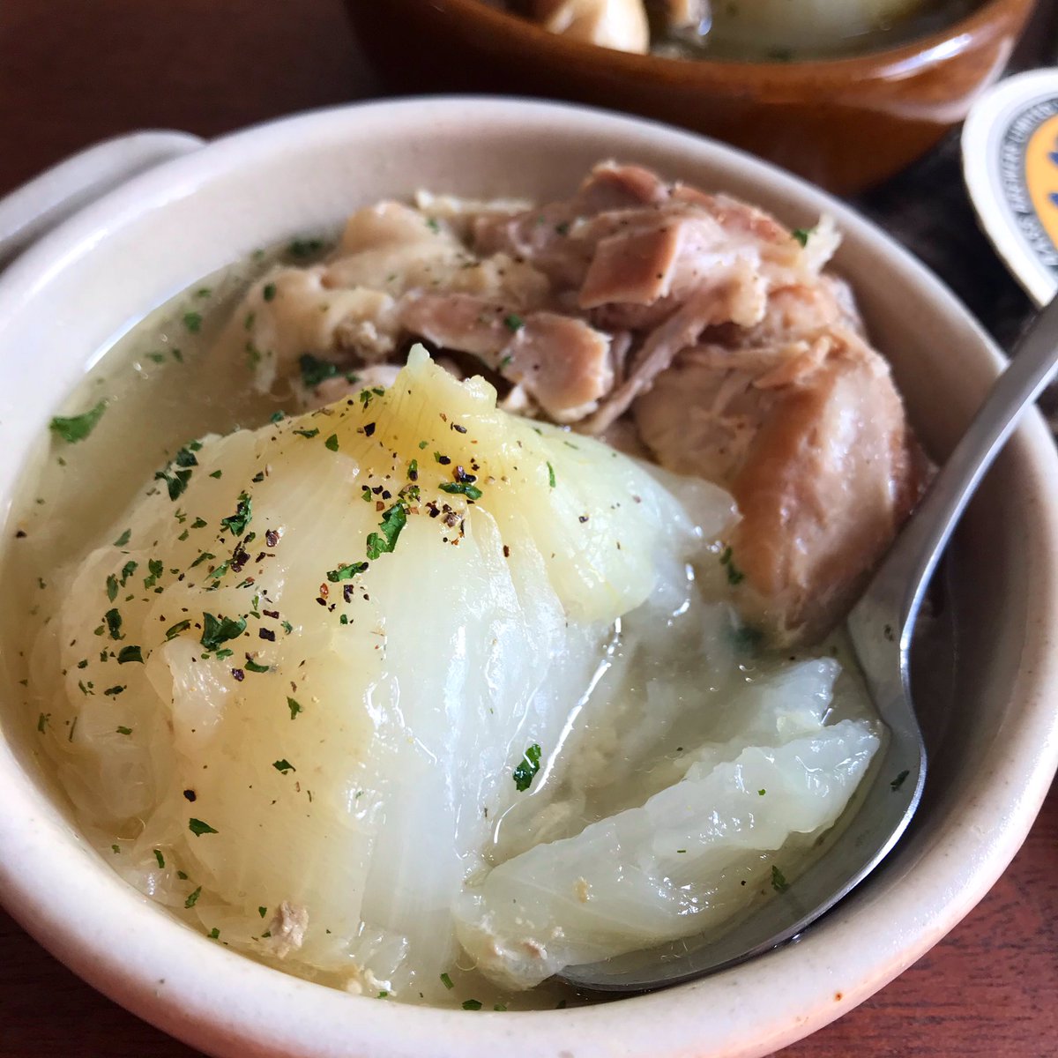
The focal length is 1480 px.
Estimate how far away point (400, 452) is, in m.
0.16
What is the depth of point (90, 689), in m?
0.15
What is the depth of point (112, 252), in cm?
18.8
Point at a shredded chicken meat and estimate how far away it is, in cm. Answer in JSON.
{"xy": [635, 359], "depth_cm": 18.9}
